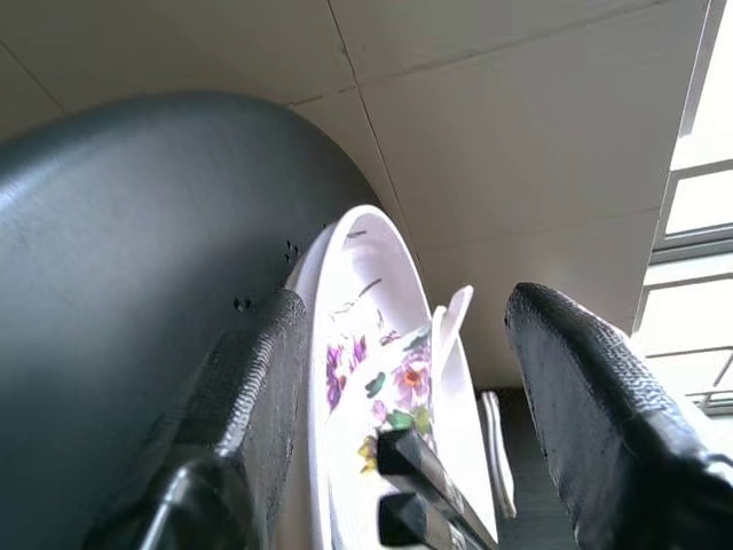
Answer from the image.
What's the depth of point (340,34) in this frame in millimetres? No need to be exact. Number only. -> 333
is the plate near (356,345) further away than 180 mm from cam -> Yes
So how far away from us is point (460,213) in this picture in millimetres? No need to be exact. Number only. -> 470
